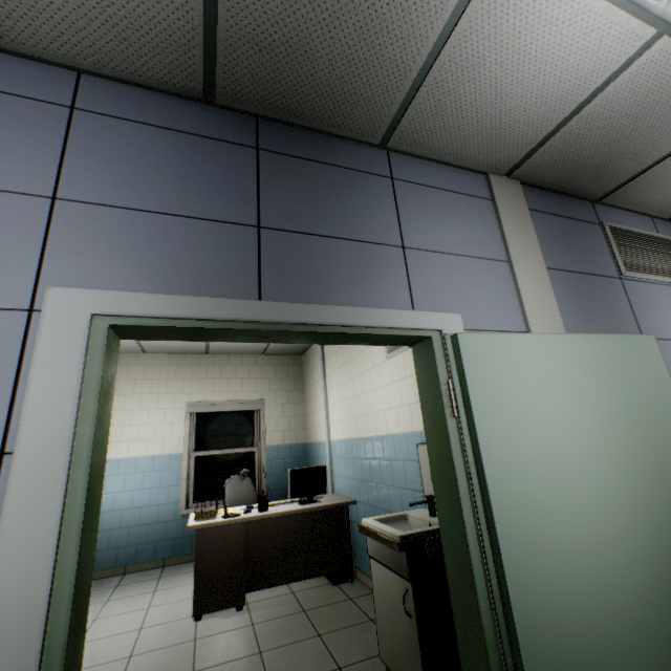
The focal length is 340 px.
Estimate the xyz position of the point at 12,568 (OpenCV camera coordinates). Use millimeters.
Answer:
(-936, 675, 971)

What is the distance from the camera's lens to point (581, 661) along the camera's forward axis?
137 cm

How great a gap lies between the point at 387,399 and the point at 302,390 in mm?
3329

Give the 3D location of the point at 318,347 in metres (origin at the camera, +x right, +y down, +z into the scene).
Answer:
(-0.30, 0.21, 5.83)

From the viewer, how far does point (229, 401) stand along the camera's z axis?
6004 mm

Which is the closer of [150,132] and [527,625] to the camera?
[527,625]

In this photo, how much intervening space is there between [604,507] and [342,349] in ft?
11.2

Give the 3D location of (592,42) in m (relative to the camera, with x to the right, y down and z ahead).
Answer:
(1.23, -1.41, 1.61)

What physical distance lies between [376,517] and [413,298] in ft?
5.91

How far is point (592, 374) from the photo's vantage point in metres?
1.87

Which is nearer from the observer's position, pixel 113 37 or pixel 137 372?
pixel 113 37

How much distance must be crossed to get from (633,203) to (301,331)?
319 centimetres

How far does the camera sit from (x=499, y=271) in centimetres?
214

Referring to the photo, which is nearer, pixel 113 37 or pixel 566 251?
pixel 113 37

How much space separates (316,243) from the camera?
1.73 meters

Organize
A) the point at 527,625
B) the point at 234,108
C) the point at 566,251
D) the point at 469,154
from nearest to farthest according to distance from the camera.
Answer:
the point at 527,625 → the point at 234,108 → the point at 469,154 → the point at 566,251

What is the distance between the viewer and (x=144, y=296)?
4.36 ft

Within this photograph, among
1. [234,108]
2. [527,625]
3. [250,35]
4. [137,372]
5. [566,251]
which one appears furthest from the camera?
[137,372]

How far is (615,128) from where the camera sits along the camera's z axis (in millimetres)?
2096

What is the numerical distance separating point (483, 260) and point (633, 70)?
45.8 inches

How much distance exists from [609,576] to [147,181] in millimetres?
2752

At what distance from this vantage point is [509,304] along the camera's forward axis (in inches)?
81.7

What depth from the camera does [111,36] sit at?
143cm
